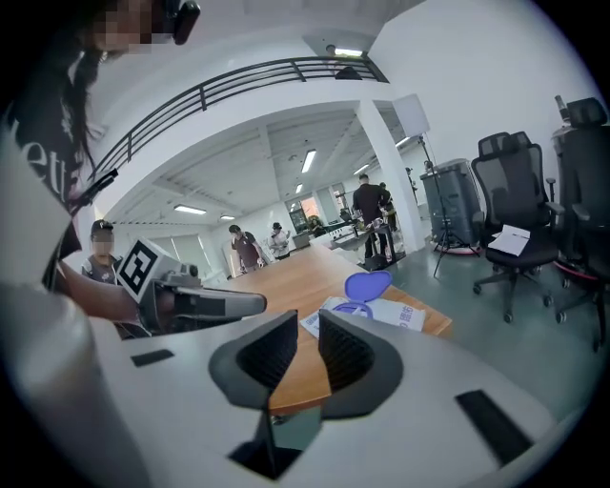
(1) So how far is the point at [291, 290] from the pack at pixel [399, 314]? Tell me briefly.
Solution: It's about 0.40 meters.
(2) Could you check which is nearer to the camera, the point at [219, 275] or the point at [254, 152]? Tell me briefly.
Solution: Pretty sure it's the point at [254, 152].
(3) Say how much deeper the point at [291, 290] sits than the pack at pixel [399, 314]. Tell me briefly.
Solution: by 0.33 meters
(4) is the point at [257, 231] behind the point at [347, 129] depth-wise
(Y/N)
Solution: Y
